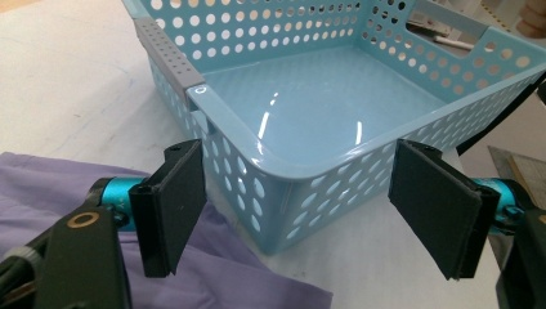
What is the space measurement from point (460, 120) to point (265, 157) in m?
0.151

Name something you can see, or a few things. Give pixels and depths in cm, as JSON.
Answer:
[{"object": "purple cloth", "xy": [245, 283], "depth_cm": 14.4}]

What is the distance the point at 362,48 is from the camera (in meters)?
0.379

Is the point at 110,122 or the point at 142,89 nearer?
the point at 110,122

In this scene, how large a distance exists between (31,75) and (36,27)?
105 mm

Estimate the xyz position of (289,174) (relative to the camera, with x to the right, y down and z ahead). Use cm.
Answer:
(0.5, 0.6, 8.4)

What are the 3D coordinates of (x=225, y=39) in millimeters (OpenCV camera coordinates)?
(-47, -115, 277)

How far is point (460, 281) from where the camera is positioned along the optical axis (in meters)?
0.167

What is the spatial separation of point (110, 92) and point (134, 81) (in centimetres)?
2.5

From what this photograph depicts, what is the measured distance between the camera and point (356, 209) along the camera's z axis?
0.630 feet

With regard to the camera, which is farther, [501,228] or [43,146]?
[43,146]

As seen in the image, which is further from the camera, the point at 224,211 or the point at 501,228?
the point at 224,211

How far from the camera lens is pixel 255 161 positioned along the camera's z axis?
3.36 inches

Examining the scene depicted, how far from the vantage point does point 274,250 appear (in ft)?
0.505

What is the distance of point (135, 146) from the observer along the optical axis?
204mm

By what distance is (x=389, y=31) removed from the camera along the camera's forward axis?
0.343 meters

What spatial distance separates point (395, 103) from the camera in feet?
0.985

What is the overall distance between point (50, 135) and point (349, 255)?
221 millimetres
